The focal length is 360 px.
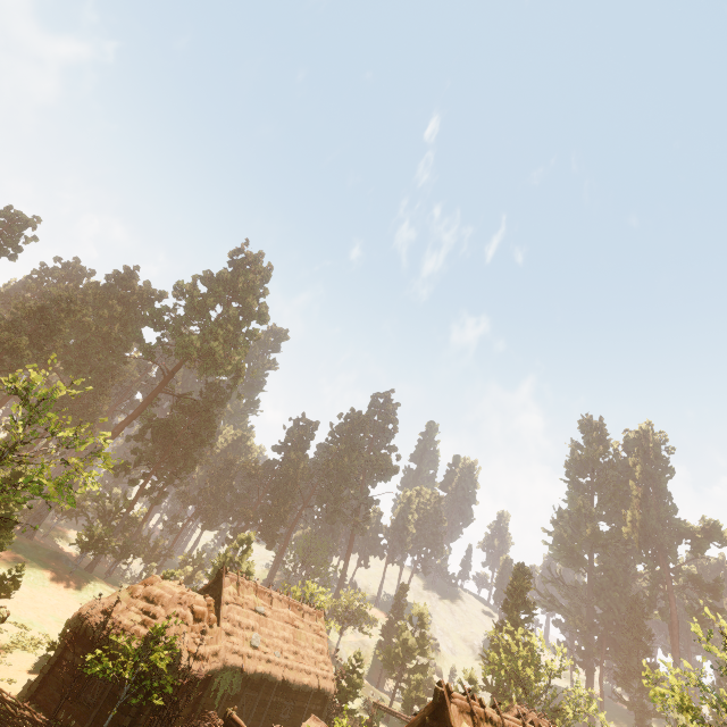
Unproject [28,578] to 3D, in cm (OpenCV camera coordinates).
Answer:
(-3273, 2106, 3556)

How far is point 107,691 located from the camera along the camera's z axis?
18078 mm

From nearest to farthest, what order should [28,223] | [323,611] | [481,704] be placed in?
[481,704], [323,611], [28,223]

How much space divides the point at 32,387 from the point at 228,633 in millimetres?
20905

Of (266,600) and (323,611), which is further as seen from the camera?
(323,611)

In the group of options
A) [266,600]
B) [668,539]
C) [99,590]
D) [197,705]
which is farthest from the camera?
[668,539]

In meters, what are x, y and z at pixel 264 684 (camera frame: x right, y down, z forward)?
(-7.12, 22.99, 26.05)

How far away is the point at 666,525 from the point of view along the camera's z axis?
241ft

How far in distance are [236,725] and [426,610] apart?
4416cm

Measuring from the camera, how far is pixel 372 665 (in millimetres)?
66938

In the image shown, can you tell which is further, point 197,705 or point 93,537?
point 93,537

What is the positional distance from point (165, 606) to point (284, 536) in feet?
187

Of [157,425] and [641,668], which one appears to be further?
[641,668]

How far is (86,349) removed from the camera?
5269 centimetres

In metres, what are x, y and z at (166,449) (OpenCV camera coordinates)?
(-30.87, 13.43, 56.94)

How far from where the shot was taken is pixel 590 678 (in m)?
64.1

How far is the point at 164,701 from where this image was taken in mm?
17031

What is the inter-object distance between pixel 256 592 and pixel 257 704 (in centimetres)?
691

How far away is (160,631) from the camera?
18.1 m

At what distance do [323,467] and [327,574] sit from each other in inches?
753

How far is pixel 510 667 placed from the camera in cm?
3562

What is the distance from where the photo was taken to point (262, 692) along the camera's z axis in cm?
2600

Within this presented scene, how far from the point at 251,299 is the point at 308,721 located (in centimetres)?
5450
